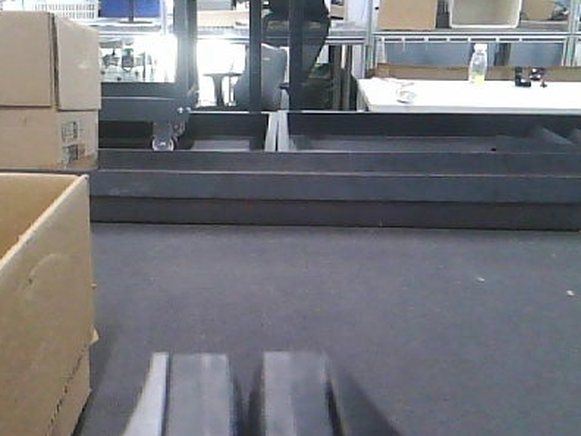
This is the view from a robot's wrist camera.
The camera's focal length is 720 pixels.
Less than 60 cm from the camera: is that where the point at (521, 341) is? nope
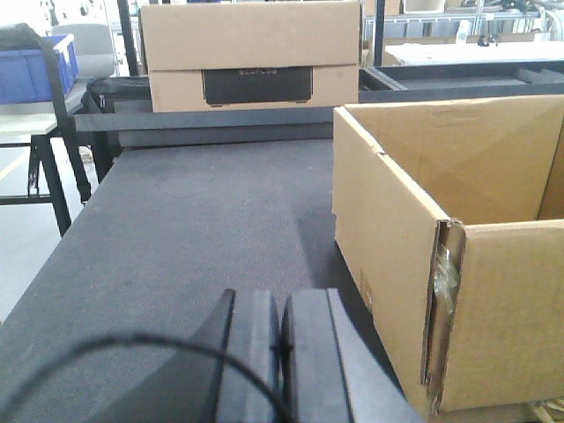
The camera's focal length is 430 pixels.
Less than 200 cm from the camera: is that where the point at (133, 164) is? yep
